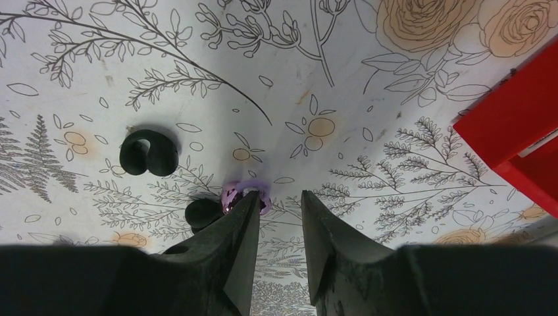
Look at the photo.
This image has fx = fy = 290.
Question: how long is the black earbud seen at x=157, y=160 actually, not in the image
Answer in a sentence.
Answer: The overall length of the black earbud seen at x=157, y=160 works out to 26 millimeters.

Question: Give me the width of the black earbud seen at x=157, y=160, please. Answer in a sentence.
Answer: The real width of the black earbud seen at x=157, y=160 is roughly 17 millimeters.

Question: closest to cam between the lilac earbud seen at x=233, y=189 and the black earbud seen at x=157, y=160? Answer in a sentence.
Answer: Checking the lilac earbud seen at x=233, y=189 against the black earbud seen at x=157, y=160, the one with less depth is the black earbud.

